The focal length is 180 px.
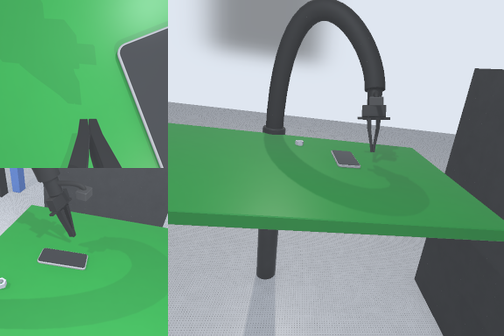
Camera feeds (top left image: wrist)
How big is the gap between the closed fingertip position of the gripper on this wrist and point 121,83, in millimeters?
62

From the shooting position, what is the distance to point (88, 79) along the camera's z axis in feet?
0.610

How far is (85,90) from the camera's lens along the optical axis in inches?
7.33

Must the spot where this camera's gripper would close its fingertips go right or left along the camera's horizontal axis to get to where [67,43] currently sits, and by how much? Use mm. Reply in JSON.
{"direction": "left", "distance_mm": 21}

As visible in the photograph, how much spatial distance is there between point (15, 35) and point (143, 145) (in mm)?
178

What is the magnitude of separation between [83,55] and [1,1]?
0.113 metres

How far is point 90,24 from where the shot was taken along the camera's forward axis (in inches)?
7.33

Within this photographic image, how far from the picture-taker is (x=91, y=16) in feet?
0.611

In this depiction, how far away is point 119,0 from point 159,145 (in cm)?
14.7

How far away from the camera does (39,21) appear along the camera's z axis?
0.192 m

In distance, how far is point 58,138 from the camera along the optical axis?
0.189 m

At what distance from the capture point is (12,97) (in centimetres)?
19.5

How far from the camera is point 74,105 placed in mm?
187

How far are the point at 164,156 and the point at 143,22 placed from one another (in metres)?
0.129

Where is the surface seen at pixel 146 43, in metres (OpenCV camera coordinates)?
(0.059, -0.039, 0.172)

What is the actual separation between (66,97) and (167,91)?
0.319 feet

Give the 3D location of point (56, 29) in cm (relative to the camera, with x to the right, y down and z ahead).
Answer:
(-3.0, -5.8, 19.0)

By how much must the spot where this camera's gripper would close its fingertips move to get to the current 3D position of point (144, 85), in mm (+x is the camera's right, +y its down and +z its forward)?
(54, -37, 24)

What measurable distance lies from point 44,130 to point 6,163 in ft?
0.194

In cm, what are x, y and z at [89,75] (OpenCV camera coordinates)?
(0.5, -0.9, 18.6)

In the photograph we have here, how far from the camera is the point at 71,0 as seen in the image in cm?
18.8
